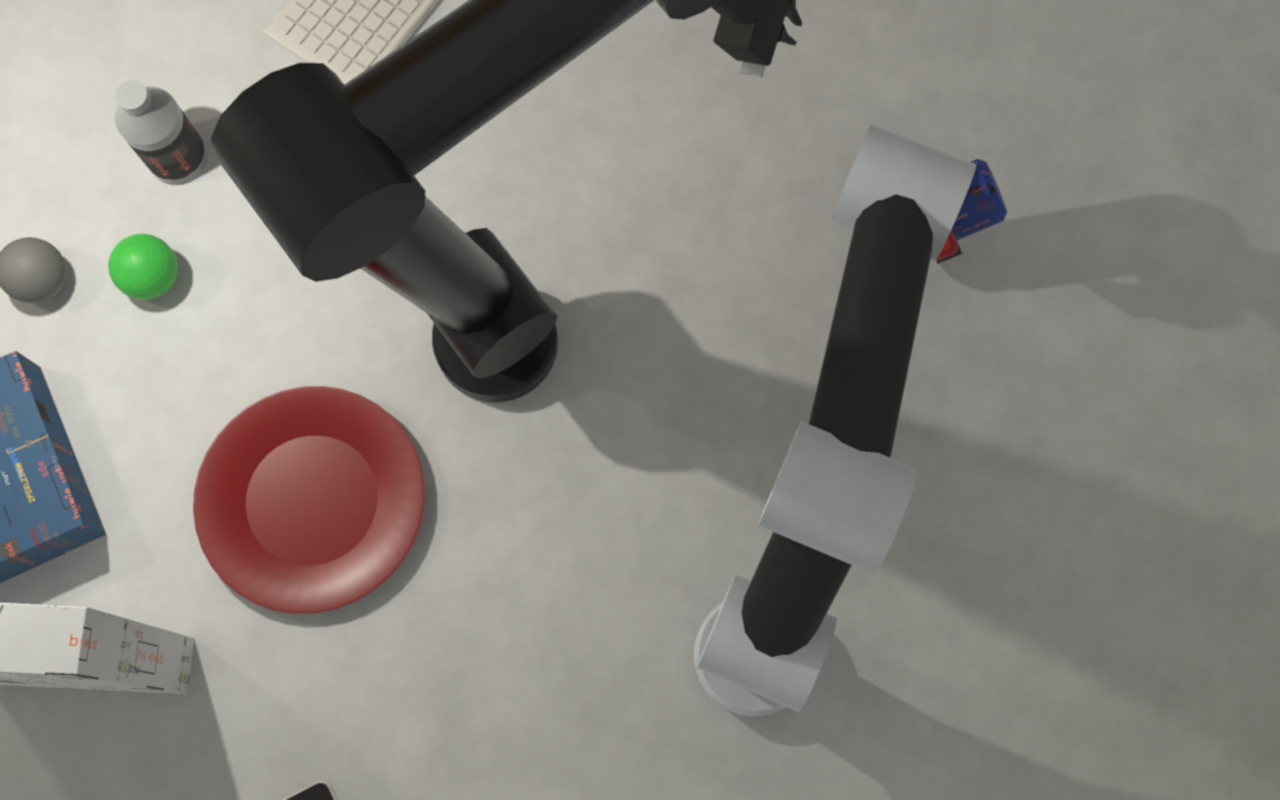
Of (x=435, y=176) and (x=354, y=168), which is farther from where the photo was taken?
(x=435, y=176)

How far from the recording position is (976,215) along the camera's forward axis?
4.533ft

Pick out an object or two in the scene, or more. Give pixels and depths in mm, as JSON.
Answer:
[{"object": "ball", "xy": [142, 266], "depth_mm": 1432}, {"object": "bottle", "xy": [160, 133], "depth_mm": 1419}]

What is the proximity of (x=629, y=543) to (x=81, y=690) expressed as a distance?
0.546 meters

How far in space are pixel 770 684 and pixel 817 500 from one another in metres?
0.225

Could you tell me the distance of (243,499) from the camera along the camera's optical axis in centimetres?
143.4

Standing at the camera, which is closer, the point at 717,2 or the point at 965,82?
the point at 717,2

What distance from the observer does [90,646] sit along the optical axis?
114.3 centimetres

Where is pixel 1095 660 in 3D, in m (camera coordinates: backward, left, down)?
(-1.401, -0.441, 0.252)

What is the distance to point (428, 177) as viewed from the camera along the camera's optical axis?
4.999 ft

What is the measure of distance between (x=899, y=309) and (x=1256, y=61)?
68.4 centimetres

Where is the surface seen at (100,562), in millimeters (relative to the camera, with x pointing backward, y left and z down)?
(-1423, 531, 160)

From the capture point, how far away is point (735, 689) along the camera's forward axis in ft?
4.459

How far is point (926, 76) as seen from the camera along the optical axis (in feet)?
5.095

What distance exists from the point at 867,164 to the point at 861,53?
415 millimetres

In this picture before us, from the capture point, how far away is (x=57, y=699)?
1390 millimetres

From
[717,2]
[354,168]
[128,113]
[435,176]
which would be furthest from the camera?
[435,176]

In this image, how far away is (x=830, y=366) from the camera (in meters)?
1.132
